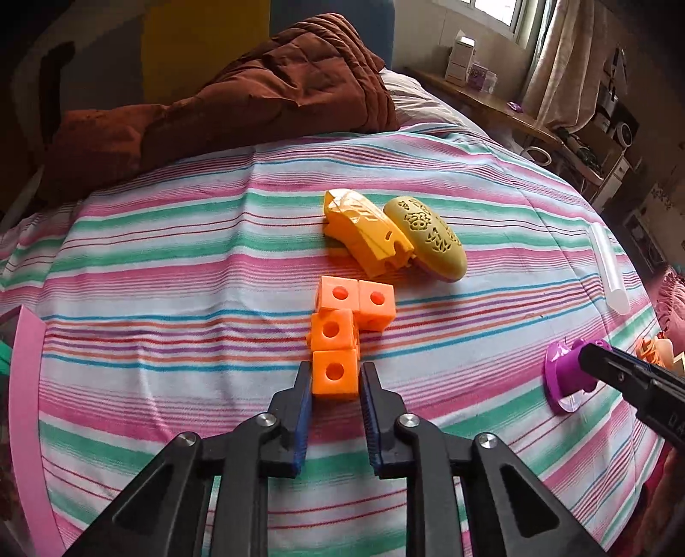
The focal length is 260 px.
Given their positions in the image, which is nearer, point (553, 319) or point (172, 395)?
point (172, 395)

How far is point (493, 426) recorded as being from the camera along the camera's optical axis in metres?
0.12

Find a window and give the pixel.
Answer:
(498, 13)

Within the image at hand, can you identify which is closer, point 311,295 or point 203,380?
point 203,380

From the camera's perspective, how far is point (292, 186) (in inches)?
7.86

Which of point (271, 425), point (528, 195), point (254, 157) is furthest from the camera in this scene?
point (528, 195)

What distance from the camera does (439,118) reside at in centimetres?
33.7

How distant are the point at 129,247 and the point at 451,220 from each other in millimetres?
264

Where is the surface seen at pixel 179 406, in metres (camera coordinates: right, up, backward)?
(-0.078, -0.053, -0.105)

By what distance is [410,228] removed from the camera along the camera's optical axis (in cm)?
16.0

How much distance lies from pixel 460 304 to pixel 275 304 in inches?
4.62

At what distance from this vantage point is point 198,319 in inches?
5.19

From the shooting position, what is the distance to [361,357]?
13.5cm

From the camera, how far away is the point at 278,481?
95mm

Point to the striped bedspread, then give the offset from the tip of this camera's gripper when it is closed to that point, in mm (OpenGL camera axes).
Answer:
(170, 266), offset (-109, 56, -18)

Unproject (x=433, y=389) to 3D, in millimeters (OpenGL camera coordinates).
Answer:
(52, -49, -129)

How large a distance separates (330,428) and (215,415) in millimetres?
56

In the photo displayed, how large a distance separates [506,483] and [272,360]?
0.11 meters

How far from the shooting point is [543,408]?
12.3 cm
